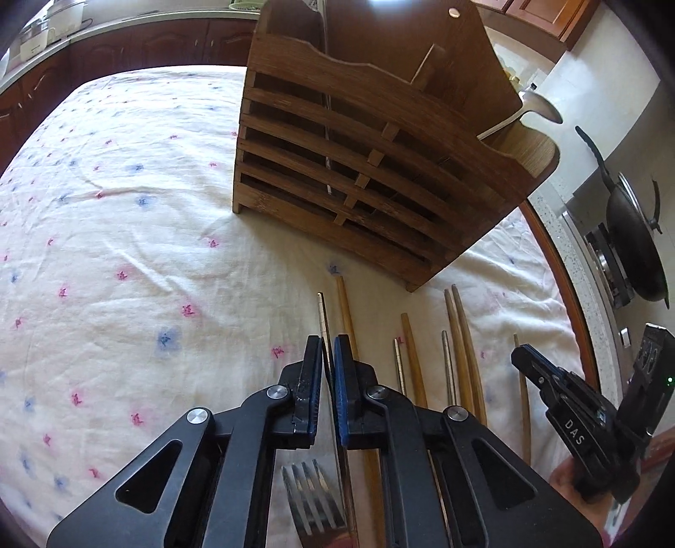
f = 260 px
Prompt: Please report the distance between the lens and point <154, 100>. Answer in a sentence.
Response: Point <154, 100> lies at roughly 201mm from the camera.

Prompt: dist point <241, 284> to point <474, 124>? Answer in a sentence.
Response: Between point <241, 284> and point <474, 124>, the distance is 171mm.

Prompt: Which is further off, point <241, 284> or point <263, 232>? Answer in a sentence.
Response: Of point <241, 284> and point <263, 232>, the one with the larger depth is point <263, 232>.

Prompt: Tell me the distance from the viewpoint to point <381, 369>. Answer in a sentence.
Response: From the lens, point <381, 369> is about 143mm away.

